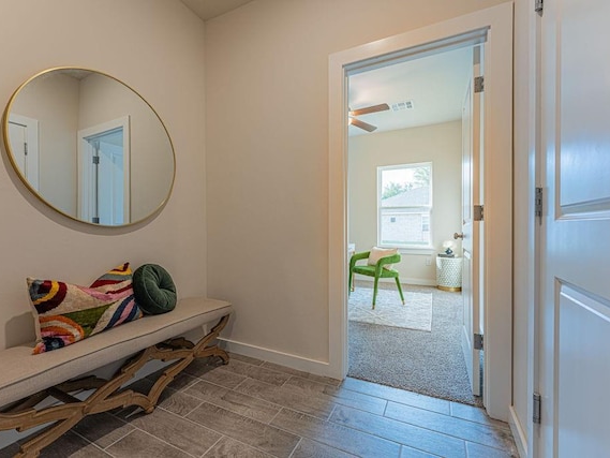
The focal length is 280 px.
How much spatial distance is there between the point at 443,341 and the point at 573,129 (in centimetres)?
209

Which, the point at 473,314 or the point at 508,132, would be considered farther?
the point at 473,314

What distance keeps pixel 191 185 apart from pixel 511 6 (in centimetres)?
218

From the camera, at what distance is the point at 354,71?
5.85 ft

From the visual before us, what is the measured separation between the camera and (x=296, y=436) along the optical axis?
131 cm

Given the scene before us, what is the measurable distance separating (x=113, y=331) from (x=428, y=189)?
187 inches

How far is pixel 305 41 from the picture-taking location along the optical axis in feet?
6.17

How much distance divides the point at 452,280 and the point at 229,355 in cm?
351

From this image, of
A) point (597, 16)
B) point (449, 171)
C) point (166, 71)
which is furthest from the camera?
point (449, 171)

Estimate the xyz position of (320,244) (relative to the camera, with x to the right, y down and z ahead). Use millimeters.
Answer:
(94, 101, 1859)

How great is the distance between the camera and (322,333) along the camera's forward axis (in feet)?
6.10

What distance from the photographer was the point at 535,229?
3.51ft

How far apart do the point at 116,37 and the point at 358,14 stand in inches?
59.3

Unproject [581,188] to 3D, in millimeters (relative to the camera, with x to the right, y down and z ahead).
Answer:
(728, -107, 764)

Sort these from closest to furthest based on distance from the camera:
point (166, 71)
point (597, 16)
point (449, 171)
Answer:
1. point (597, 16)
2. point (166, 71)
3. point (449, 171)

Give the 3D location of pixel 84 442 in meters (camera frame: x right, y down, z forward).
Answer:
(-1.02, 0.99, 1.23)

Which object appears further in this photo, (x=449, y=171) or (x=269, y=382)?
(x=449, y=171)

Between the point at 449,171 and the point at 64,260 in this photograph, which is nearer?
the point at 64,260

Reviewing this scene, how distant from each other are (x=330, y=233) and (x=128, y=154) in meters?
1.39

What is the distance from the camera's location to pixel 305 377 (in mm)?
1833

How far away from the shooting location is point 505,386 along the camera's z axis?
1438mm

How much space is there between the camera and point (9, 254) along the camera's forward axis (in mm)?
1226

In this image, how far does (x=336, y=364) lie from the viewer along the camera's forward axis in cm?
180
